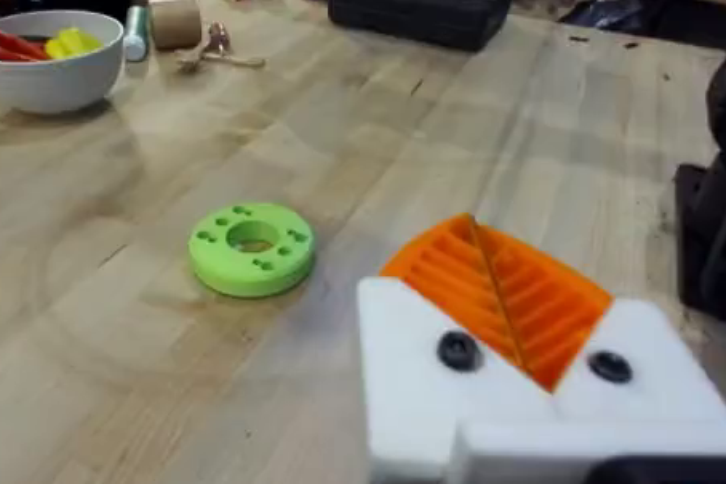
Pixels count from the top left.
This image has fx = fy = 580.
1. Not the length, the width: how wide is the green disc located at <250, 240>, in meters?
approximately 0.086 meters
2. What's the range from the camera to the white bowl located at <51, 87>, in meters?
approximately 0.546 meters
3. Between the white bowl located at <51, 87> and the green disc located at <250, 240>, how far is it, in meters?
approximately 0.268 meters
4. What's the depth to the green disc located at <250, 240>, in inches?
approximately 17.2 inches
